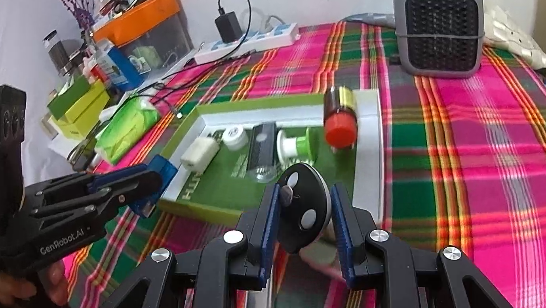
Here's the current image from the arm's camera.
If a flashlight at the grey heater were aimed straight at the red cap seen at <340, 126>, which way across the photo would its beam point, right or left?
Left.
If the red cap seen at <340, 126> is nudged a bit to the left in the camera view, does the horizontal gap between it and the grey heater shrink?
No.
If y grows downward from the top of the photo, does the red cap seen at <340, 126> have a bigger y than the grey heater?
Yes.
